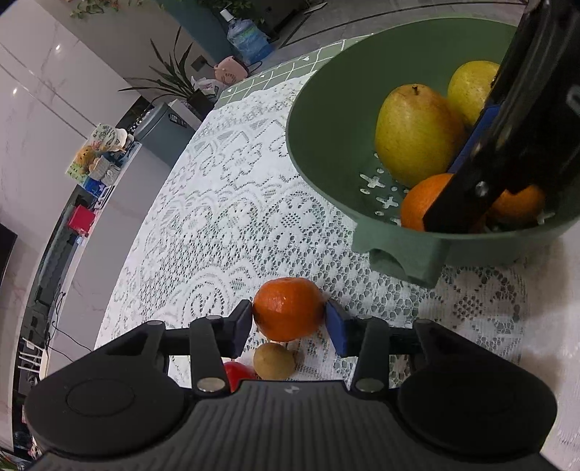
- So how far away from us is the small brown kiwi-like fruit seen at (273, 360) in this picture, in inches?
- 6.0 inches
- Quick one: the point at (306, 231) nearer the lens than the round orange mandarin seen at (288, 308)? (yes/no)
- No
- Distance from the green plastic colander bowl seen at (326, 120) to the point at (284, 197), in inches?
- 3.7 inches
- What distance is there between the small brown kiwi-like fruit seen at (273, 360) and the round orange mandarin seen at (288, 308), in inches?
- 1.6 inches
